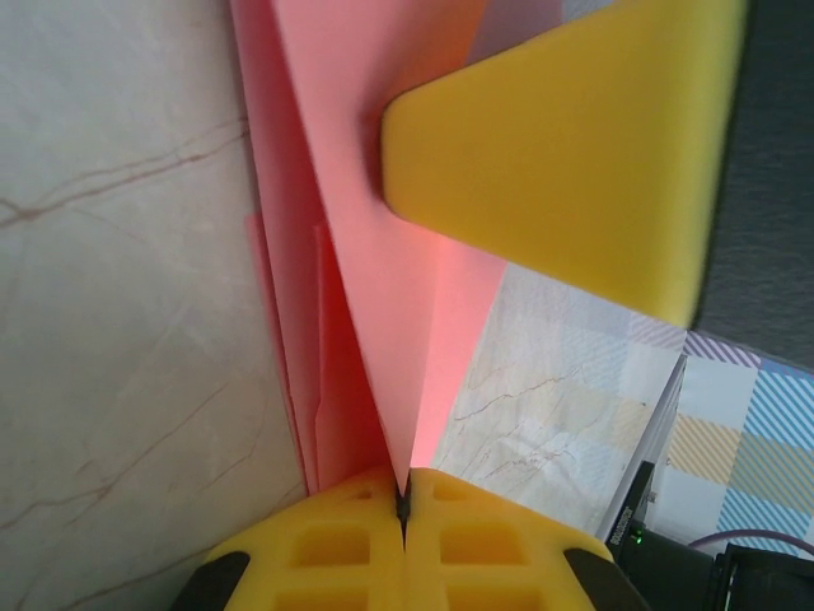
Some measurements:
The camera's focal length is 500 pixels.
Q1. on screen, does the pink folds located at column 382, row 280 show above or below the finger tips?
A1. above

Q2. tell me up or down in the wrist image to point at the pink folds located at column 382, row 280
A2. up

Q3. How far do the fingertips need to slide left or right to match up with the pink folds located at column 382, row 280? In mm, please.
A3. left: 3 millimeters

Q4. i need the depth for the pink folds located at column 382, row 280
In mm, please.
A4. around 77 millimeters

